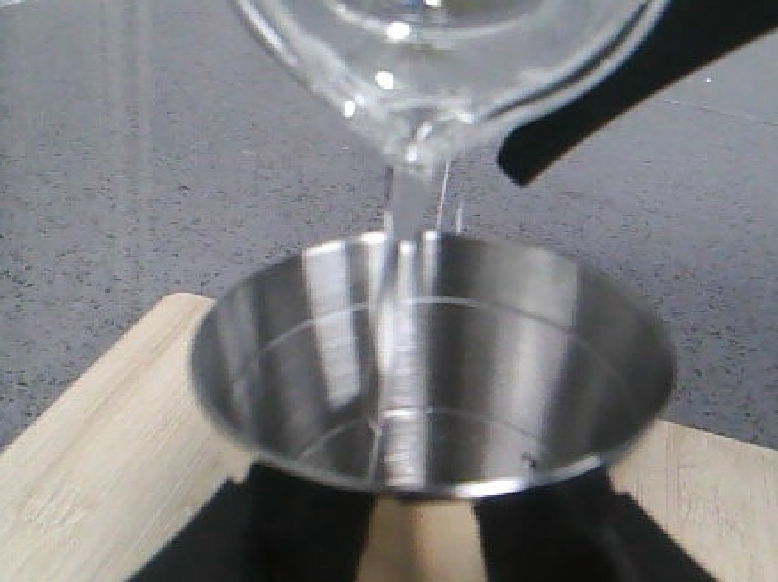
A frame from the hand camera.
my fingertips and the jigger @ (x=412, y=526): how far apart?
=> Close to 4.8 centimeters.
